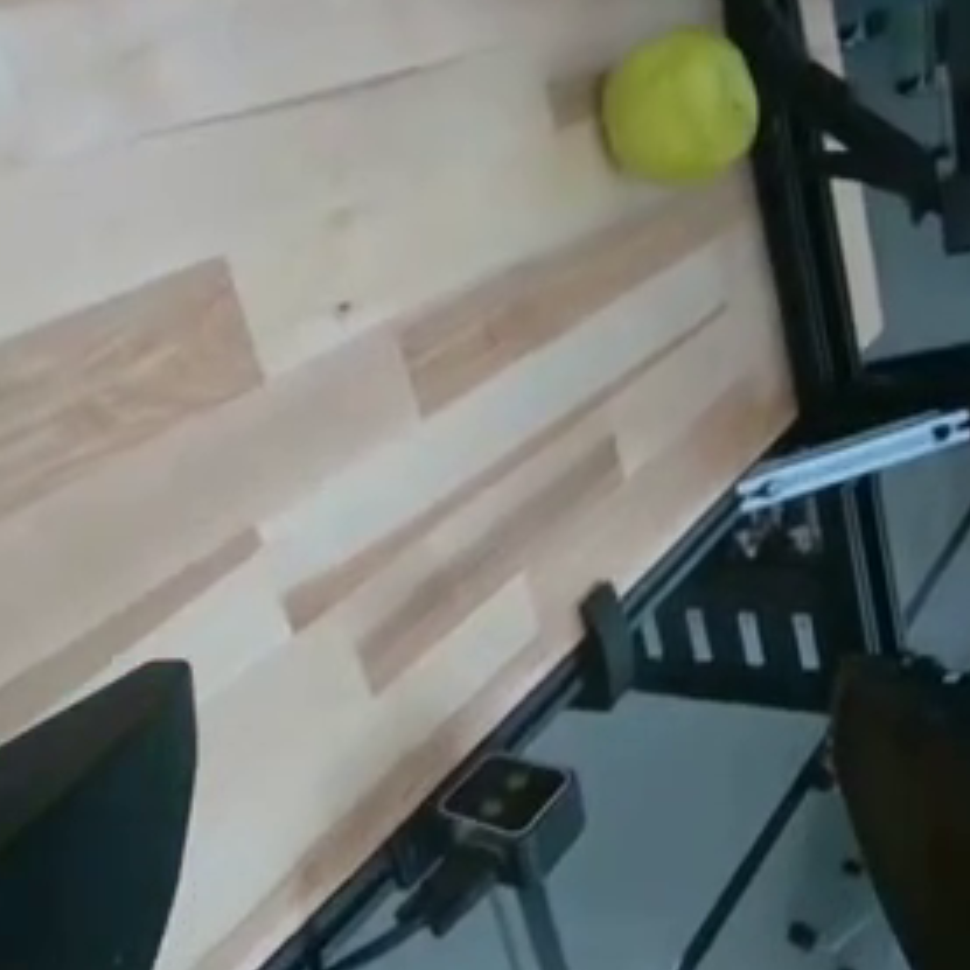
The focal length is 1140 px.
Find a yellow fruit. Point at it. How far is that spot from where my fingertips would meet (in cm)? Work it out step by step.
Where the fingertips would meet: at (533, 710), depth ≈ 11.0 cm
Yellow fruit: at (681, 110), depth ≈ 56.1 cm
Forward = object depth - fingertip depth = 56.1 - 11.0 = 45.1 cm
Right of the fingertips ≈ 11.5 cm
Down from the fingertips ≈ -21.8 cm
Distance = sqrt(forward^2 + right^2 + down^2) = sqrt(45.1^2 + 11.5^2 + (-21.8)^2) = 51.4 cm
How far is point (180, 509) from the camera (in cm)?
37.5
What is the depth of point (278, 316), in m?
0.409
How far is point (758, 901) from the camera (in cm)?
272.9
